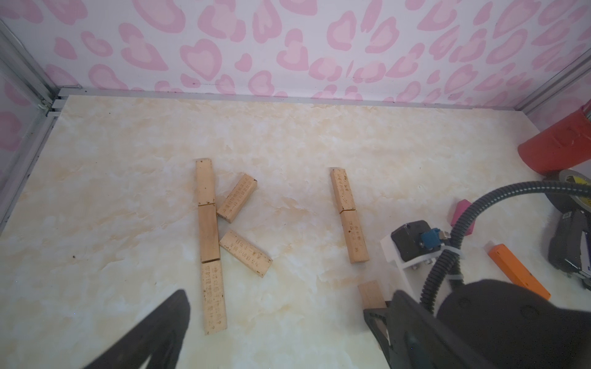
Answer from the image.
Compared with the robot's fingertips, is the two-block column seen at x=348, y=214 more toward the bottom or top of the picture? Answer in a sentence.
The two-block column seen at x=348, y=214 is nearer the top of the picture than the robot's fingertips.
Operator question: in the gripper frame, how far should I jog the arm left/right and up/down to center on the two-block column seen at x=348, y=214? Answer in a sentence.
Move the gripper 96 mm to the right and 106 mm down.
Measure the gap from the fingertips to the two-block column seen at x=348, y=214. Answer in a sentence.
The straight-line distance between the gripper tips and the two-block column seen at x=348, y=214 is 259 mm.
